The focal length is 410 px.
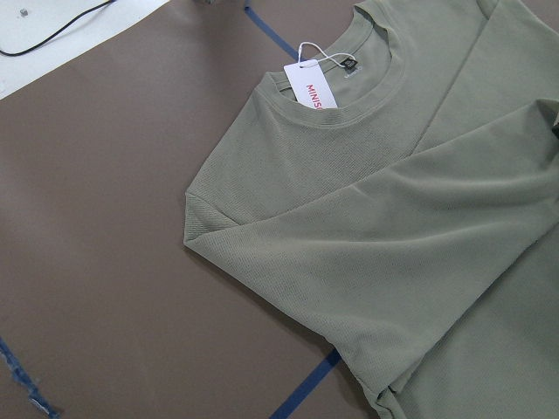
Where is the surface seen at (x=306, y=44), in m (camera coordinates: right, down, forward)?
(0.031, -0.197, 0.476)

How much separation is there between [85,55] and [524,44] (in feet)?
1.710

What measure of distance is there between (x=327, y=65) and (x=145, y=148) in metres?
0.224

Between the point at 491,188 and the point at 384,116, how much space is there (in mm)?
134

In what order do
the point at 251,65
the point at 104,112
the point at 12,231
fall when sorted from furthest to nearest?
the point at 251,65, the point at 104,112, the point at 12,231

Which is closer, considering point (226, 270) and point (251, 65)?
point (226, 270)

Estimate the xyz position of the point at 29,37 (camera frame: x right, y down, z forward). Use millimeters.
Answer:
(-352, -245, 566)

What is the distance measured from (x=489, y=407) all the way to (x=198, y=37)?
1.528 ft

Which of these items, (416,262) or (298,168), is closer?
(416,262)

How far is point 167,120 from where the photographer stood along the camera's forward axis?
0.415 m

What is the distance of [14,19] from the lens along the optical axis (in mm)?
575

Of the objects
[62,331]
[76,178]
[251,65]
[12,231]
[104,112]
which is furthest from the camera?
[251,65]

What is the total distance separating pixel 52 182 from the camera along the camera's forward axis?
1.236ft

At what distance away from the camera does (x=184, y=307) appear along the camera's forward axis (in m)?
0.346

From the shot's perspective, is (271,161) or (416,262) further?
(271,161)

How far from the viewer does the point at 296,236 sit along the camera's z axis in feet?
1.240

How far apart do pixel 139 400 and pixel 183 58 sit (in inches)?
13.46

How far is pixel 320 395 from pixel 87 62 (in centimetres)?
40.3

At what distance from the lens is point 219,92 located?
1.427 feet

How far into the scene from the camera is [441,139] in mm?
438

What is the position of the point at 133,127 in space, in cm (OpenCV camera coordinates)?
(-14.7, -8.5, 40.8)

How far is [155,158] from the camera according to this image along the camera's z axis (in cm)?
39.7

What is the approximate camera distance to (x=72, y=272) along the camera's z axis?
347 millimetres
